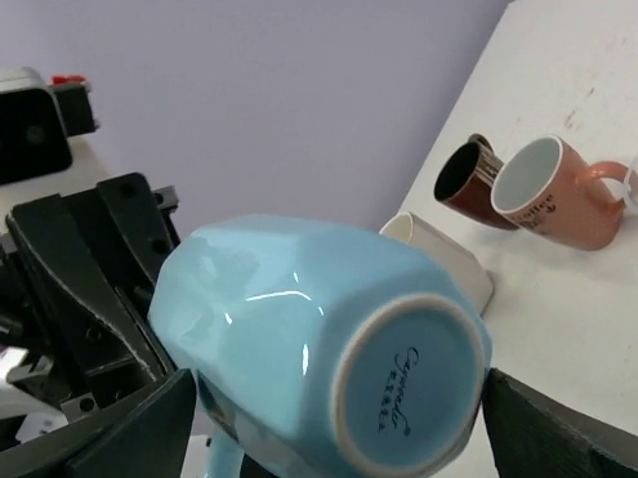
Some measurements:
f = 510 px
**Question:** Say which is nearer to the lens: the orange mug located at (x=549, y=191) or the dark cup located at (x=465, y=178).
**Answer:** The orange mug.

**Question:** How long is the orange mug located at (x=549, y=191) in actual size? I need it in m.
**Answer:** Around 0.097 m.

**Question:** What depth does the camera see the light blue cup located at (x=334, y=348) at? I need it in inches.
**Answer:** Around 4.2 in.

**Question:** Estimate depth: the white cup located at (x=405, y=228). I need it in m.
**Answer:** Around 0.480 m.

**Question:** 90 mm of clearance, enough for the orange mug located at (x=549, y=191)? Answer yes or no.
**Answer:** Yes.

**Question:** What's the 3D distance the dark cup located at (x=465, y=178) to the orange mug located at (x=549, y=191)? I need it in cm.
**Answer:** Around 15.1 cm.

